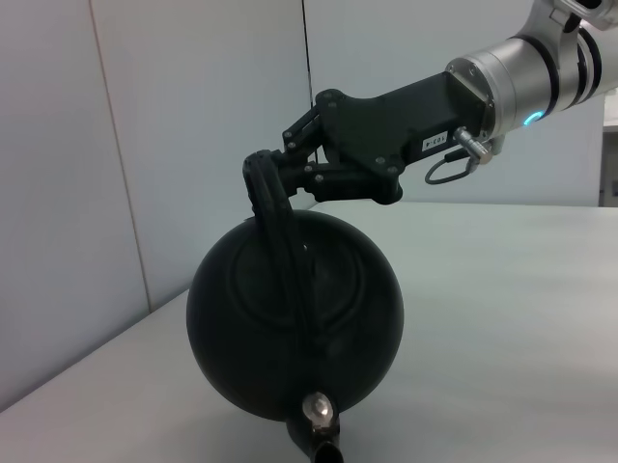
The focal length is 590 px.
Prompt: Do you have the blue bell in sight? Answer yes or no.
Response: no

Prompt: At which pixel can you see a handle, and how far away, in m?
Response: (274, 217), 0.31 m

